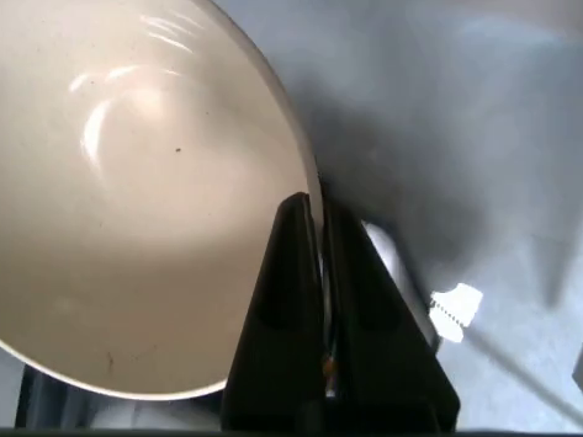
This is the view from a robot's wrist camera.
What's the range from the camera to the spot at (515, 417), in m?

0.738 metres.

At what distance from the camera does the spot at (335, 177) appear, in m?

0.704 metres.

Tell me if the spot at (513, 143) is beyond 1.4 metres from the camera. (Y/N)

N.

